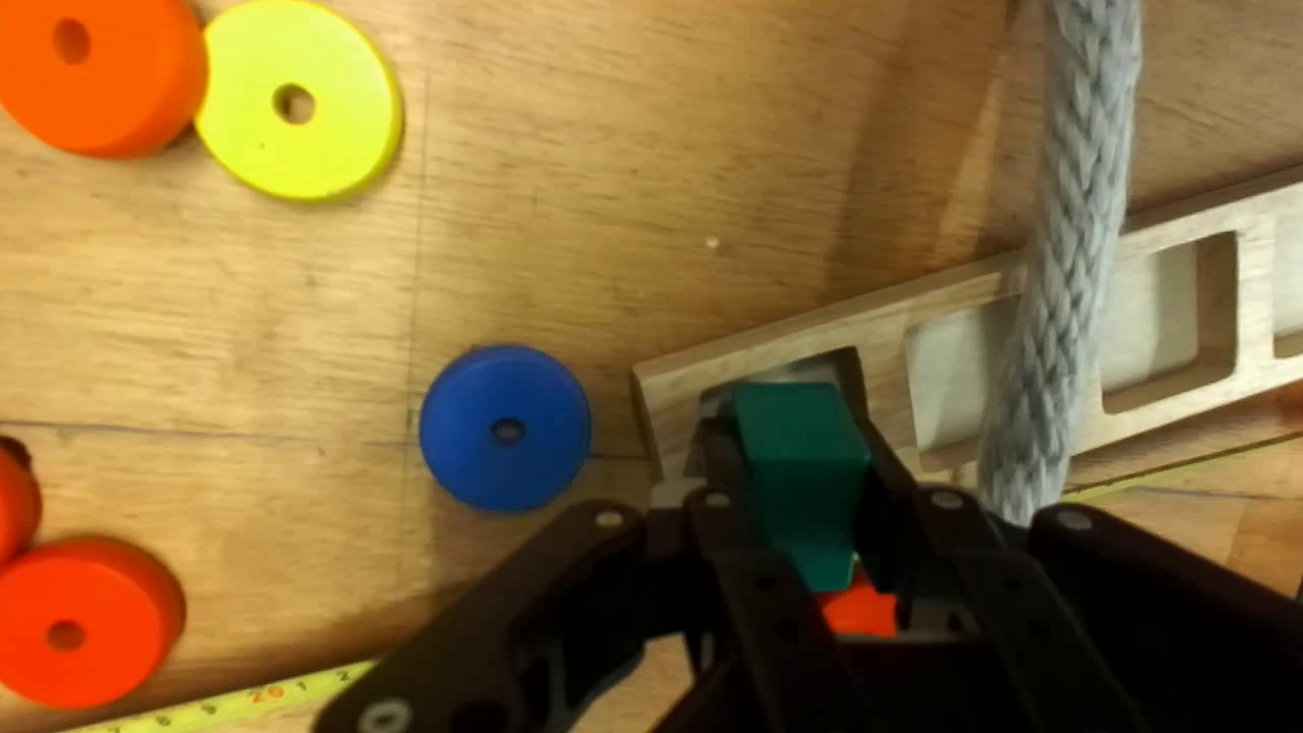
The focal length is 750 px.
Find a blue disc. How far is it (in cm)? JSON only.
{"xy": [504, 410], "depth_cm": 16.1}
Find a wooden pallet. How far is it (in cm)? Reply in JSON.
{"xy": [1201, 339], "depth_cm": 19.3}
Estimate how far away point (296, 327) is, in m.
0.16
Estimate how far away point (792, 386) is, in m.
0.17
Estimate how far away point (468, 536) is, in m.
0.18
